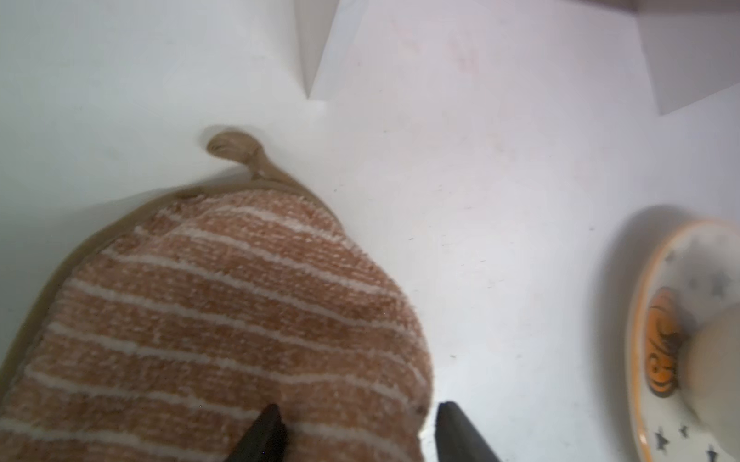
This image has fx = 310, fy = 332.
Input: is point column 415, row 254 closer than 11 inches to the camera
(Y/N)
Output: Y
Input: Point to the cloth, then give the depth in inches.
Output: column 223, row 314, 4.4 inches
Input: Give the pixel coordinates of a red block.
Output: Red block not visible
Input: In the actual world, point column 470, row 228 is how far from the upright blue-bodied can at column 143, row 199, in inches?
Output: Not found
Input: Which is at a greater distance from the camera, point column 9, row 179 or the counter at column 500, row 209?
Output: The counter at column 500, row 209
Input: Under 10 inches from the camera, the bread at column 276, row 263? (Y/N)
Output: Not visible
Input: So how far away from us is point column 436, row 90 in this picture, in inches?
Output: 7.9 inches
